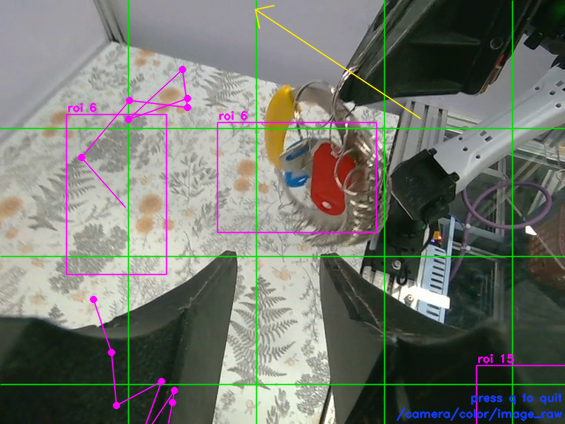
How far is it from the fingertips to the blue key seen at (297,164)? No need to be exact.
Approximately 0.06 m
